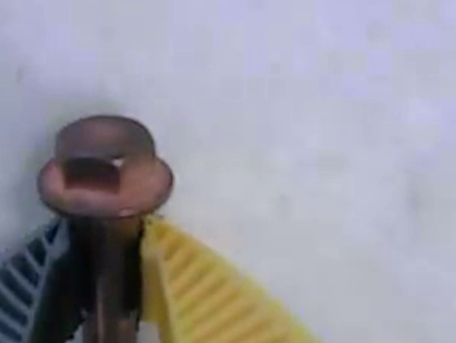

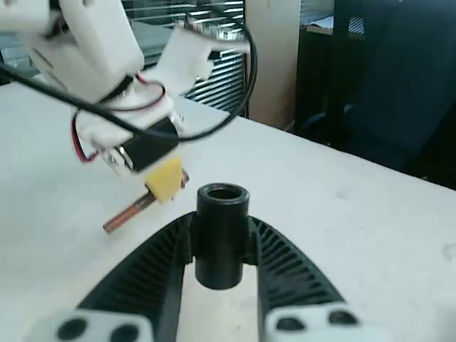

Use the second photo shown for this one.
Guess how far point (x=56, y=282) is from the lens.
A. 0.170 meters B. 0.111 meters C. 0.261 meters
C

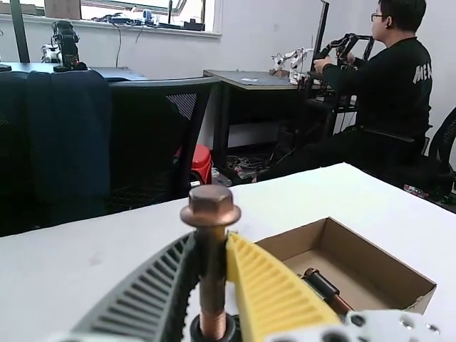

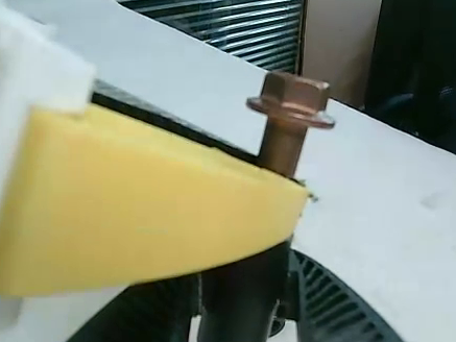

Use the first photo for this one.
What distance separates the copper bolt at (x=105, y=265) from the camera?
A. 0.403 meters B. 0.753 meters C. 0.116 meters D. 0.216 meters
C

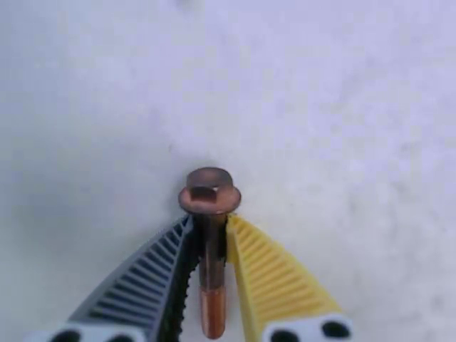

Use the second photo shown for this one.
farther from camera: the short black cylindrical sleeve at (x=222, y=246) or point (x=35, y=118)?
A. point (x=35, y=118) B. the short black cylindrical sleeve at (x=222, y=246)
A

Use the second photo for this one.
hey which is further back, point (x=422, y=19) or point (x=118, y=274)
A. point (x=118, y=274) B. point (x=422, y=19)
B

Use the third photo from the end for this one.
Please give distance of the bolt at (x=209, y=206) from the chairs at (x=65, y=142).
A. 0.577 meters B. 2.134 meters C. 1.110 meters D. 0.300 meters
A

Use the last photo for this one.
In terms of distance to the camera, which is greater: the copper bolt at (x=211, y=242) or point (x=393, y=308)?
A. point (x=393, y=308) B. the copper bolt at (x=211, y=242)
A

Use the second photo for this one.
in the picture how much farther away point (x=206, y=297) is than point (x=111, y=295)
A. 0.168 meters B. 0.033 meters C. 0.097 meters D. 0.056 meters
A

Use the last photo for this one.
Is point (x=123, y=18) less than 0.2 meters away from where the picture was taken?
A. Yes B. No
A

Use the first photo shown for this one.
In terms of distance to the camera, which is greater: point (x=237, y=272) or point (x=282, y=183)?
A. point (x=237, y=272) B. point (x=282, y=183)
B

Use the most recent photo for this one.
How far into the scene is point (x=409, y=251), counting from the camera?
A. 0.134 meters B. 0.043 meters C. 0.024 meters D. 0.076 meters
A

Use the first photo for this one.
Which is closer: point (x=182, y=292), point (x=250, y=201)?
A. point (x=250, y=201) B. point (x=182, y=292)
B

